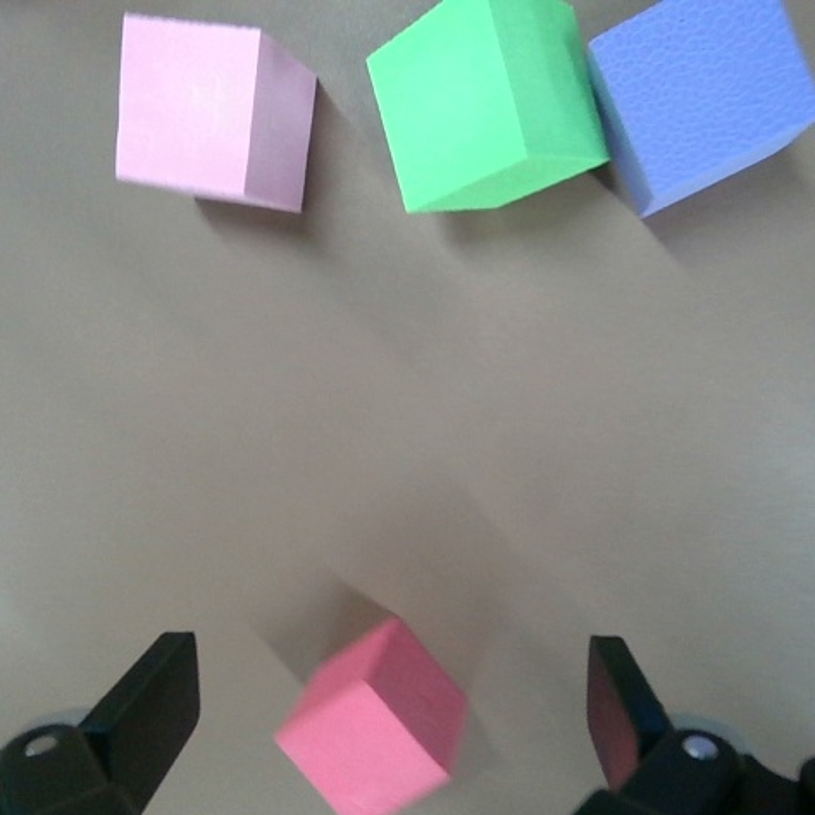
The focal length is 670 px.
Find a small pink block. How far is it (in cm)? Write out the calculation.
Pixel: (373, 722)
Endpoints: (311, 783), (445, 672)
Apparent span = √((445 - 311)² + (783 - 672)²) = 174 px
Physical span ≈ 8.3 cm
Depth = focal length · physical span / apparent span = 670 · 8.3 / 174 = 32.0 cm
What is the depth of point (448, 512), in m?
0.338
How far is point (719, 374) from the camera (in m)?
0.301
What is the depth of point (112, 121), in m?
0.337
